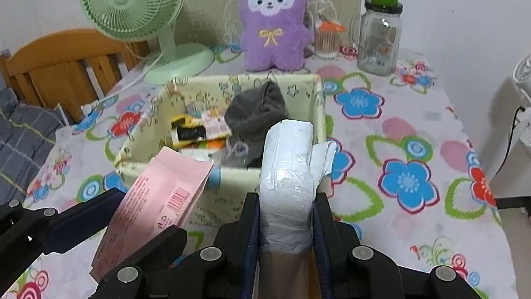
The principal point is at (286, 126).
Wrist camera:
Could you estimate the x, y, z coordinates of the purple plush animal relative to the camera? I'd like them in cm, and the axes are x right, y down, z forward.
(-1.6, -18.1, 49.2)
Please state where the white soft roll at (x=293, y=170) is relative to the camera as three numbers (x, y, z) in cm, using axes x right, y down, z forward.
(0.3, 1.6, 11.6)
